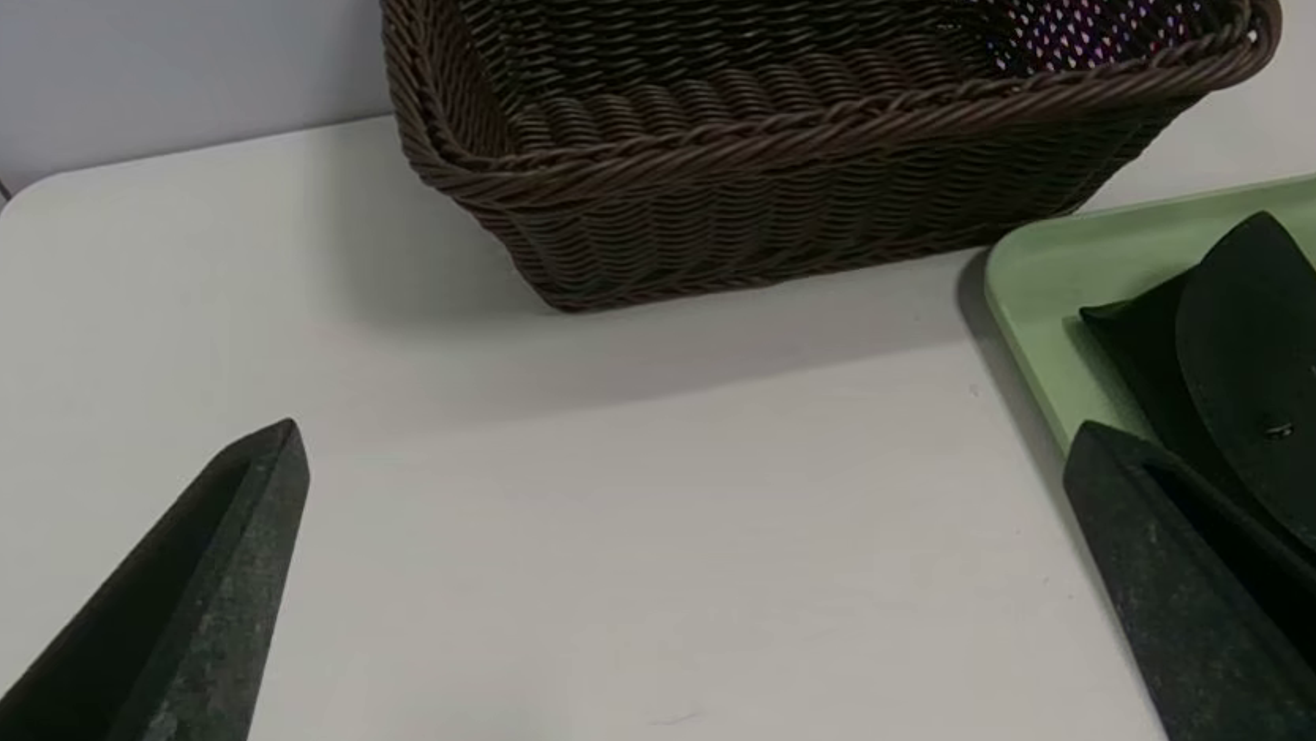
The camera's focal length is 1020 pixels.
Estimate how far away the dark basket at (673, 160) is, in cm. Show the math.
Physical span ≈ 26.0 cm
Edges: (397, 114), (1177, 114)
Span in the image = 1177 - 397 = 780 px
Distance from the camera = focal length × physical span / span in the image = 1020 × 26.0 / 780 = 34.0 cm
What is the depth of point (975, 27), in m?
0.474
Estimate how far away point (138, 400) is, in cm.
41.8
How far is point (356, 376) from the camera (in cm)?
41.2
